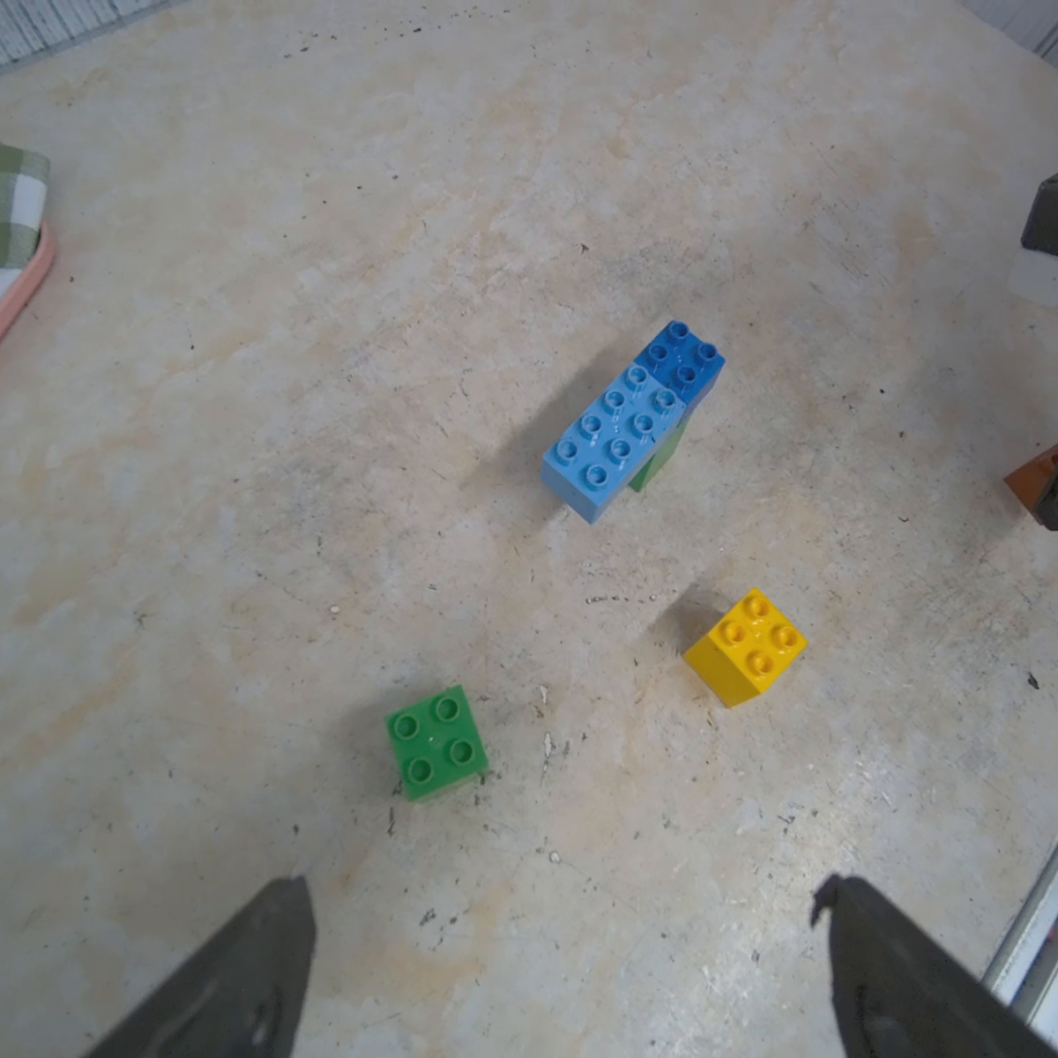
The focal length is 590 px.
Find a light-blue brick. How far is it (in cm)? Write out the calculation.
Pixel: (609, 439)
Edge pixels: (560, 498), (660, 385)
Size in the image = sqrt((660 - 560)**2 + (498 - 385)**2) = 151 px
True size ~ 6.6 cm
Distance from the camera = focal length * true size / size in the image = 590 * 6.6 / 151 = 25.8 cm
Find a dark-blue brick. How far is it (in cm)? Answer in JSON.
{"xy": [683, 353], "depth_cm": 27.2}
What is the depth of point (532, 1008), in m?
0.228
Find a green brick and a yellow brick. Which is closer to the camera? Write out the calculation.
Green brick: at (435, 743), depth ~ 22.1 cm
Yellow brick: at (746, 646), depth ~ 24.6 cm
Compare the depths: 22.1 < 24.6
Answer: green brick
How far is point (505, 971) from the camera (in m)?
0.232
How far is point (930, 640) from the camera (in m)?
0.297
